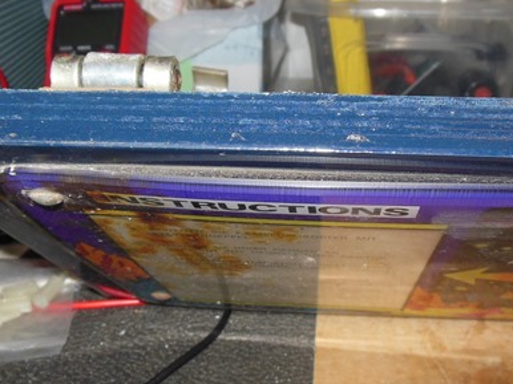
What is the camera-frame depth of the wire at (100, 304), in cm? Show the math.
Edge pixels: (45, 308), (141, 301)
True span across the view ≈ 6.9 cm
Span in pixels = sqrt((141 - 45)^2 + (308 - 301)^2) = 96 px
Focal length ≈ 430 px
Distance = focal length * true span / span in pixels = 430 * 6.9 / 96 = 30.9 cm
